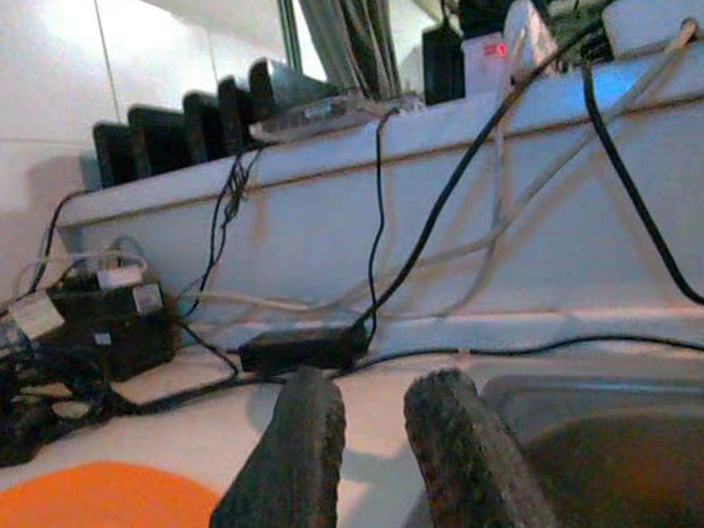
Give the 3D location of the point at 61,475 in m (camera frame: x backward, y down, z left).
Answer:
(-0.326, 0.141, 0.194)

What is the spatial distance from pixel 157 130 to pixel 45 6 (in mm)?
295

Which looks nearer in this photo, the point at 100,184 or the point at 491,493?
the point at 491,493

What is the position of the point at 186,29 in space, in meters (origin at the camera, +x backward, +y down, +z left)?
(-0.945, -0.442, 0.313)

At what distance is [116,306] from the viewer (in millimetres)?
574

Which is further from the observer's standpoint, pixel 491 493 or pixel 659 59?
pixel 659 59

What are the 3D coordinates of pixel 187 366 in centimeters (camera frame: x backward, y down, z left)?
(-58.4, 12.3, 19.4)

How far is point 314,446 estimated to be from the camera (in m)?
0.07

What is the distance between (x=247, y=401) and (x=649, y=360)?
34.1 cm

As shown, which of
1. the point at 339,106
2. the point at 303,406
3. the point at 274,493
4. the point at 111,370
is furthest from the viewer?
the point at 111,370

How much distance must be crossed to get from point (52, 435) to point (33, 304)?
7.85 inches

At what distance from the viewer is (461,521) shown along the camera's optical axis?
2.76 inches

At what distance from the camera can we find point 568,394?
1.202ft

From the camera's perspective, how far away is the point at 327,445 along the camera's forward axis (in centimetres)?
7.7

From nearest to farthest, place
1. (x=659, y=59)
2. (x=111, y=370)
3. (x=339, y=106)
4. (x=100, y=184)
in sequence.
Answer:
(x=659, y=59)
(x=339, y=106)
(x=111, y=370)
(x=100, y=184)

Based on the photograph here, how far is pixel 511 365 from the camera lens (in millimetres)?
434

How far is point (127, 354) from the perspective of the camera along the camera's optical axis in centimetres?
56.8

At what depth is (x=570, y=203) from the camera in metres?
0.42

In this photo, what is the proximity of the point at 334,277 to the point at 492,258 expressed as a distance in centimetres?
16.7

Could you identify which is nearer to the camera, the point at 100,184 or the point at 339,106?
the point at 339,106

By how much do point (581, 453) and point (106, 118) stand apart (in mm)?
815

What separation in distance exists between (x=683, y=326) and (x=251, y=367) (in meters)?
0.40

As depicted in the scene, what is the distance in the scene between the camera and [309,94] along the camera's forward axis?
0.64m
